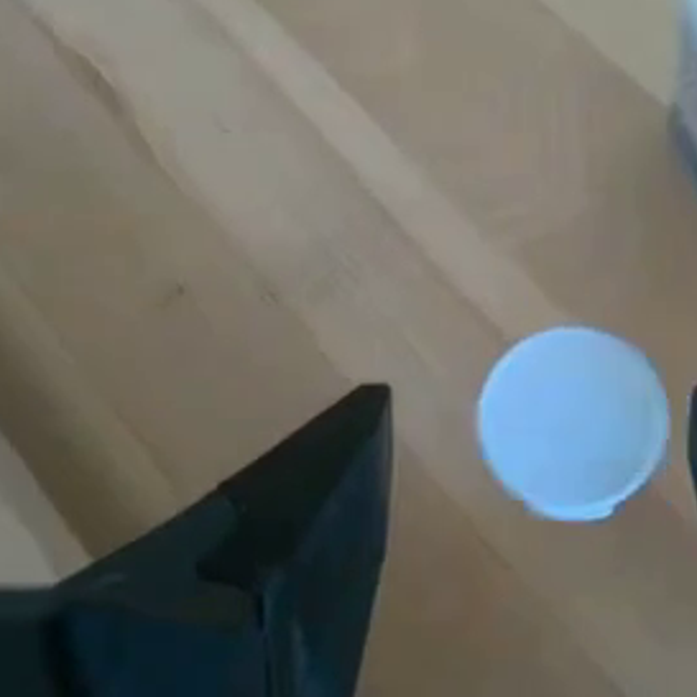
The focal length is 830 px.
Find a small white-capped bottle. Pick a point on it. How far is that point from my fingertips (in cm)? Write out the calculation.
Where the fingertips would meet: pixel (536, 442), depth ≈ 10.9 cm
Small white-capped bottle: pixel (573, 422), depth ≈ 11.4 cm
Ahead = object depth − fingertip depth = 11.4 − 10.9 = 0.5 cm
Right of the fingertips ≈ 0.5 cm
Down from the fingertips ≈ -0.2 cm
Straight-line distance = √(ahead² + right² + down²) = √(0.5² + 0.5² + (-0.2)²) = 0.7 cm
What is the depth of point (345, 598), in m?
0.09
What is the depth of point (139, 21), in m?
0.22
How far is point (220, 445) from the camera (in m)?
0.19
